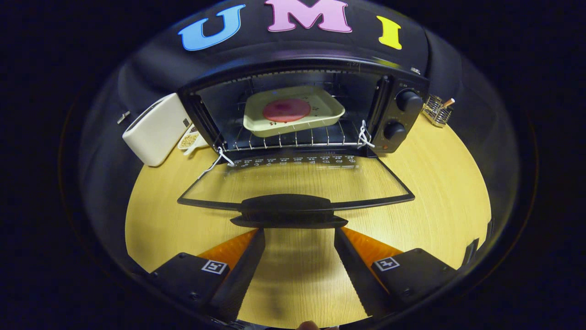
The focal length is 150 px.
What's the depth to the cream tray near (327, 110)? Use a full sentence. The cream tray near (327, 110) is at a depth of 0.206 m.
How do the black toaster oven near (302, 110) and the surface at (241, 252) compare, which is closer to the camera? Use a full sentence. Out of the black toaster oven near (302, 110) and the surface at (241, 252), closest to the camera is the surface at (241, 252).
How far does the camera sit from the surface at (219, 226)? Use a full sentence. The surface at (219, 226) has a depth from the camera of 0.203 m.
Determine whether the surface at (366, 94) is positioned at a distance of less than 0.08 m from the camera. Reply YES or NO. NO.
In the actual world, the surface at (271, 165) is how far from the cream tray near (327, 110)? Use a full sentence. The actual distance between the surface at (271, 165) and the cream tray near (327, 110) is close to 0.143 m.
